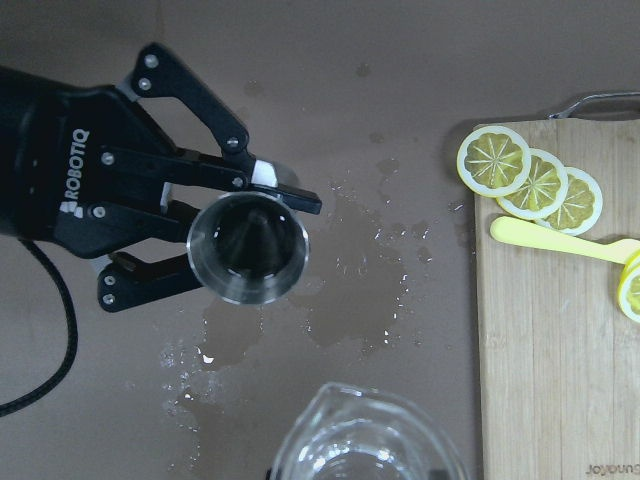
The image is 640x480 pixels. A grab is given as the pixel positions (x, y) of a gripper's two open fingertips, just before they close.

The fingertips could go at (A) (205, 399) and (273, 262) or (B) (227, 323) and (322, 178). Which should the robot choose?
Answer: B

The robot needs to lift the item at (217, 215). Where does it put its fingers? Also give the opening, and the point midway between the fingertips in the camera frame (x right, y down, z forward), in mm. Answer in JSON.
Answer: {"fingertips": [[227, 173], [292, 312]], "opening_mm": 72, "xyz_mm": [-29, 2, 218]}

